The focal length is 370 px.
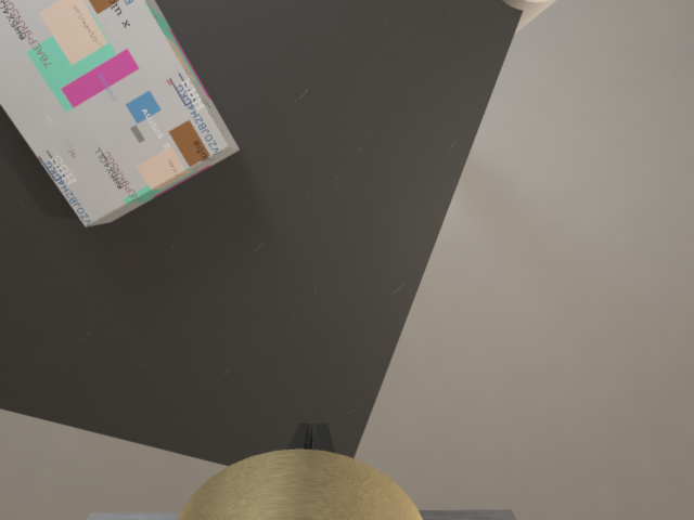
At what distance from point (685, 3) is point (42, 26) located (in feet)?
5.383

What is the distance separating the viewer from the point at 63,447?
55.89 inches

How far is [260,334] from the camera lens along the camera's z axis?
43.3cm

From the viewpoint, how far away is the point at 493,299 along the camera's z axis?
1325 millimetres

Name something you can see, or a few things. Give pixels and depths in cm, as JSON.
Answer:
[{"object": "box", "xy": [106, 101], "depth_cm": 33.5}]

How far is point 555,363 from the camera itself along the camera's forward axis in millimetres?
1386

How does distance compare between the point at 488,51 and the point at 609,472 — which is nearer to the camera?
the point at 488,51

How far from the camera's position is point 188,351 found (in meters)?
0.436

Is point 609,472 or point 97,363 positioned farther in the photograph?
point 609,472

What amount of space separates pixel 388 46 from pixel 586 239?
47.99 inches

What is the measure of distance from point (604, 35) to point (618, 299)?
0.884 meters

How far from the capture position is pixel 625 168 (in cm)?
123.3

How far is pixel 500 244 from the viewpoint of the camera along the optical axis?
1.281 m

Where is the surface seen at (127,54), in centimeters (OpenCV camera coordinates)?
(-19.5, -18.3, 32.7)

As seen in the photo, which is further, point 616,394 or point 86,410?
point 616,394

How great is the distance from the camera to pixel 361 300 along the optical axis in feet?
1.401

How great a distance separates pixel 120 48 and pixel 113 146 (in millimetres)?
86

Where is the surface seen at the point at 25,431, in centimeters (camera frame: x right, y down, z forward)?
(-122.4, 65.4, 140.1)
